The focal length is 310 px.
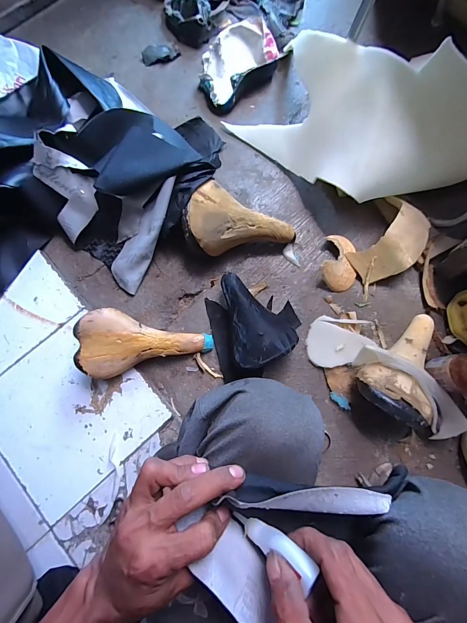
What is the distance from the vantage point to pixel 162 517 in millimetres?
235

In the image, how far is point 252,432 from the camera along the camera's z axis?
0.292 metres

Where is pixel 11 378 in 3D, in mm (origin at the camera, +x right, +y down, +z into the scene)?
(-455, 137, 629)

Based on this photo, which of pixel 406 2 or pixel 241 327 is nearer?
pixel 241 327

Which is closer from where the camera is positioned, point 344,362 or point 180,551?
point 180,551

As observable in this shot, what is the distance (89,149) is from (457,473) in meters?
0.966

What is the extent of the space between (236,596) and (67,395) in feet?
1.667

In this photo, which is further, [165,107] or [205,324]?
[165,107]

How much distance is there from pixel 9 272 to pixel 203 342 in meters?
0.461

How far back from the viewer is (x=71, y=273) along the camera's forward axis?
69.0 cm

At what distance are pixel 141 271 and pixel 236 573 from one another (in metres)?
0.548

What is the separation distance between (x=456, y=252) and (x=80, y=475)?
33.08 inches

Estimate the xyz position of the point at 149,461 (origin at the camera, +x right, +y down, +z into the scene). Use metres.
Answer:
(-0.070, 0.124, 0.253)

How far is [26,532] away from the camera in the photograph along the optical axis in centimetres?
56.3

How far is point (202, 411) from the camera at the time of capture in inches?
13.21

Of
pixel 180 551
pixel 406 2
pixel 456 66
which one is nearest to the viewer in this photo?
pixel 180 551

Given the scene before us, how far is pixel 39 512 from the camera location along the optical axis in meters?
0.571

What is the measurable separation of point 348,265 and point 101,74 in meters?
0.793

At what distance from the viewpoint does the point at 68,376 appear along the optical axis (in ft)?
2.065

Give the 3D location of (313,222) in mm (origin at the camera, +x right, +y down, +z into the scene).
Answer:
(183, -201, 698)

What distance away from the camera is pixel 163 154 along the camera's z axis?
62.1 centimetres

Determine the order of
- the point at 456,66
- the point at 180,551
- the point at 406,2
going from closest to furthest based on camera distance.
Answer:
the point at 180,551
the point at 456,66
the point at 406,2

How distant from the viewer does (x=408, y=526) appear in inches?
9.76
